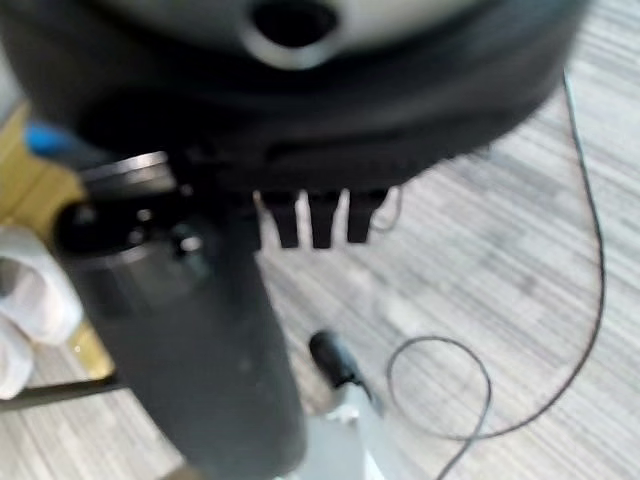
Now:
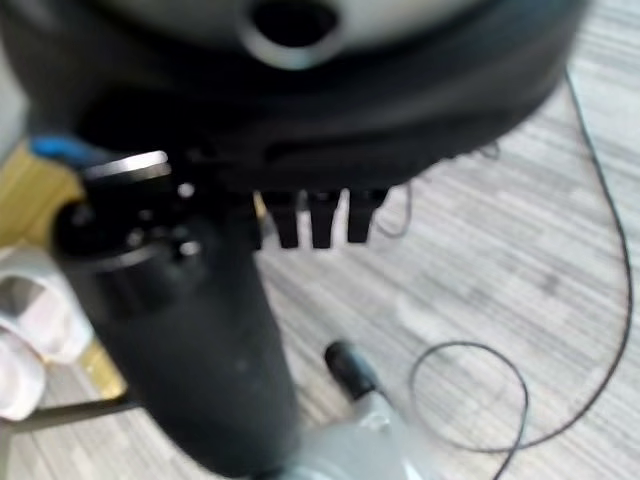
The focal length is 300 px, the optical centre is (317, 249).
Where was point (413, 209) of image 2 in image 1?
[403, 204]
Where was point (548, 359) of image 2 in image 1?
[519, 355]
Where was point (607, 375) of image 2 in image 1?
[573, 373]
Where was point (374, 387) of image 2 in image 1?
[353, 376]
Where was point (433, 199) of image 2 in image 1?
[423, 196]
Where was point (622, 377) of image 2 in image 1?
[587, 376]
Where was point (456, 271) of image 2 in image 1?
[439, 268]
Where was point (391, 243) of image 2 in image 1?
[380, 238]
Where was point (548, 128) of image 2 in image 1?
[541, 130]
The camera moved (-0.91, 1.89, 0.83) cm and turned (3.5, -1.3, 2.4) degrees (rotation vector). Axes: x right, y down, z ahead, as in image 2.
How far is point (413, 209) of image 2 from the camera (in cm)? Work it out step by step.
Match in image 1: (403, 204)
Lens distortion: small
Without the rotation = (403, 204) rotated by (-3.5, 1.3, -2.4) degrees = (408, 219)
Parallax in y = 219 - 209 = 10 px
Pixels from centre = 219 - 249 = -30 px
Depth = (focal length * move down - pixels from centre * move ahead) / parallax = (300 * 1.89 - (-30) * 0.83) / 10 = (567 - (-24.9)) / 10 = 591.9 / 10 = 59.2 cm
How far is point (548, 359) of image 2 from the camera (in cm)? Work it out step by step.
Match in image 1: (519, 355)
Lens distortion: small
Without the rotation = (519, 355) rotated by (-3.5, 1.3, -2.4) degrees = (539, 369)
Parallax in y = 369 - 359 = 10 px
Pixels from centre = 369 - 249 = 120 px
Depth = (focal length * move down - pixels from centre * move ahead) / parallax = (300 * 1.89 - 120 * 0.83) / 10 = (567 - 99.6) / 10 = 467.4 / 10 = 46.7 cm
